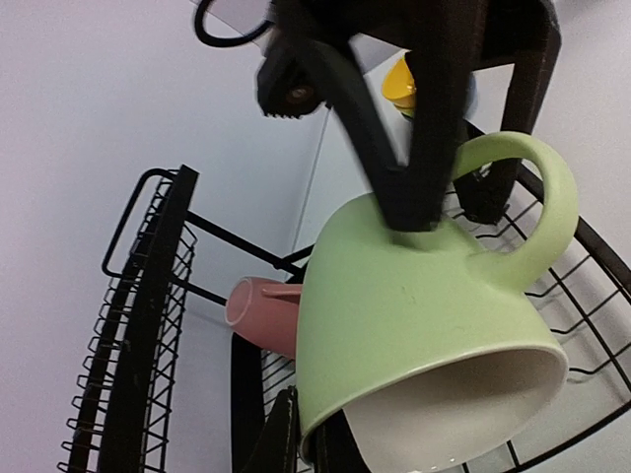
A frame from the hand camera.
Could you check which is nearer to the camera, the surface at x=140, y=34 or the surface at x=508, y=357?
(A) the surface at x=508, y=357
(B) the surface at x=140, y=34
-> (A)
Could you check which is nearer to the camera, the surface at x=558, y=147 or the surface at x=511, y=429?
(A) the surface at x=511, y=429
(B) the surface at x=558, y=147
-> (A)
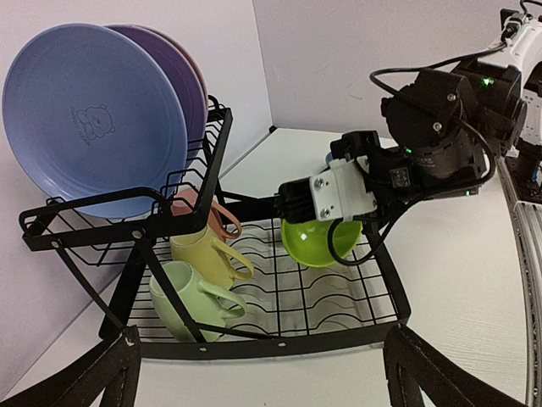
Could you check which is nearer to the camera, the surface at x=204, y=124 or the surface at x=242, y=363?
(A) the surface at x=242, y=363
(B) the surface at x=204, y=124
-> (B)
Could you check which is nearer to the camera, the surface at x=400, y=348 or the surface at x=415, y=216?
(A) the surface at x=415, y=216
(B) the surface at x=400, y=348
-> (B)
